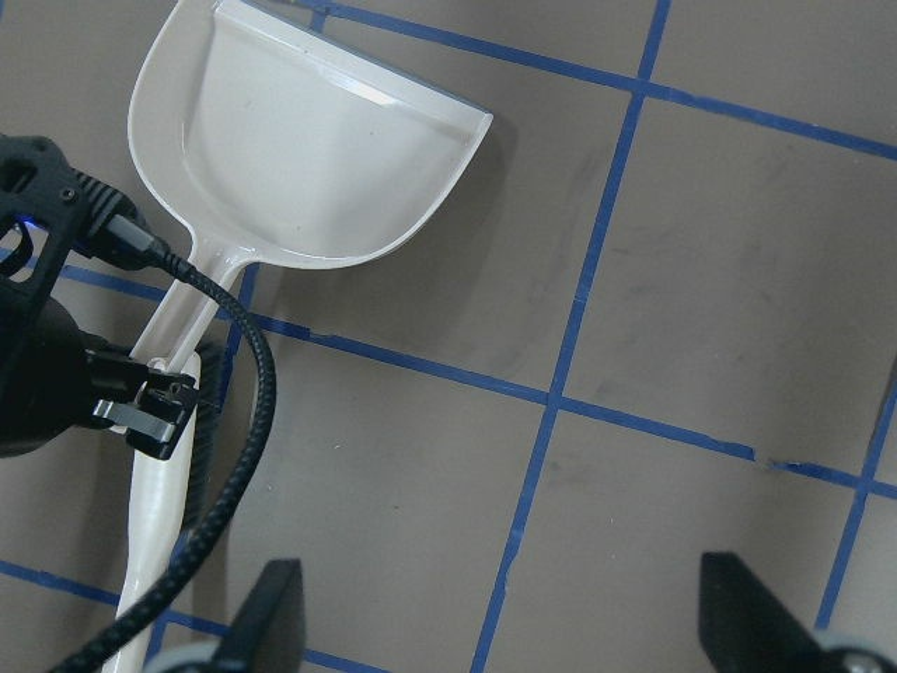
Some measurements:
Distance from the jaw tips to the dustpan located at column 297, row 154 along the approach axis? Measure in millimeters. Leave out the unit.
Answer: 336
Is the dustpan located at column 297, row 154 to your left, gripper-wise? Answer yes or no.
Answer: Yes.
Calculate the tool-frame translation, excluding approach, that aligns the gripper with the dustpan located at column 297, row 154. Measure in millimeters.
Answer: left 127 and up 162
